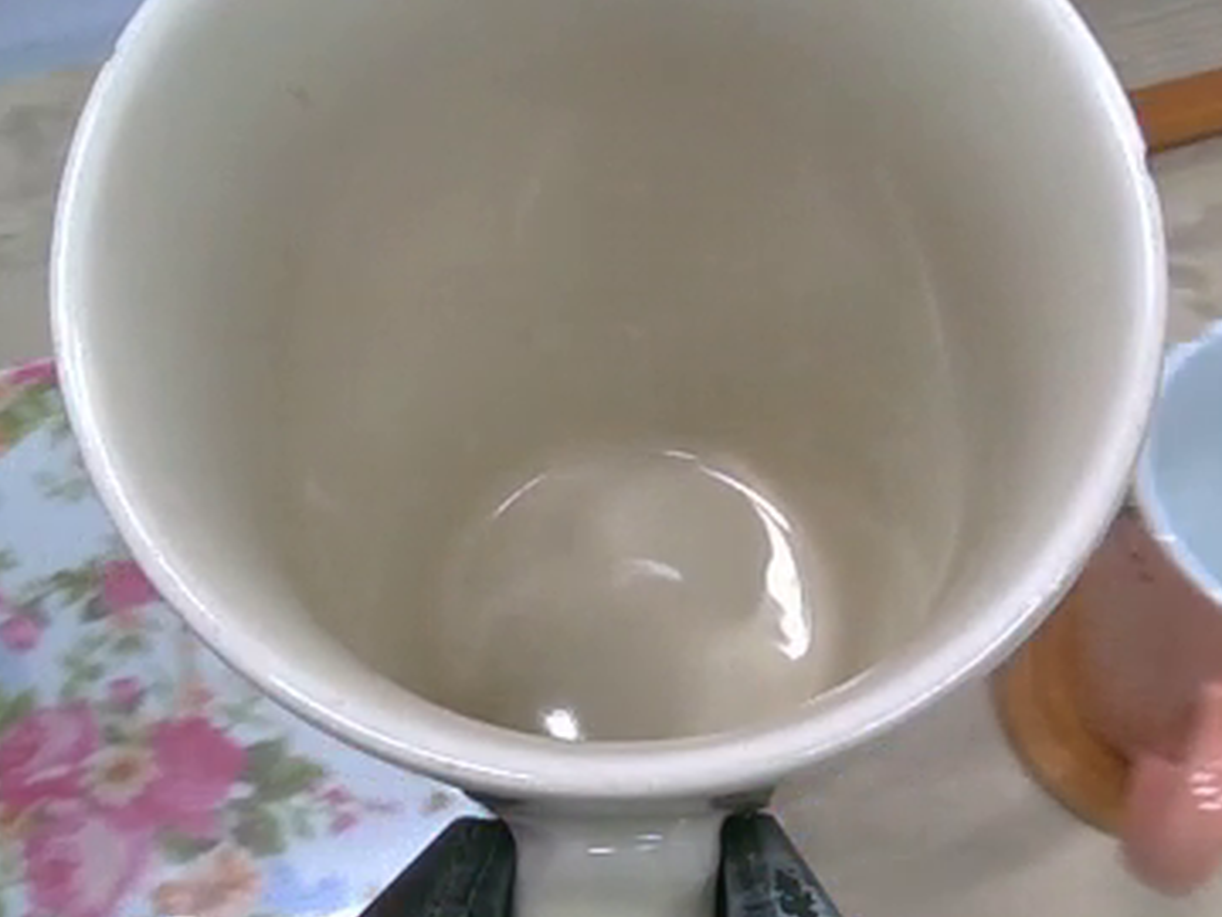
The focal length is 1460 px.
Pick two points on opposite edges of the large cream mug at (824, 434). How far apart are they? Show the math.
Real size: about 7.9 cm
Endpoints: (282, 703), (1162, 268)
Size in the image = sqrt((1162 - 282)^2 + (703 - 268)^2) = 982 px
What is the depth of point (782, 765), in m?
0.107
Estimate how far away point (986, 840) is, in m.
0.362
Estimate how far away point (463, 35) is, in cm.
14.9
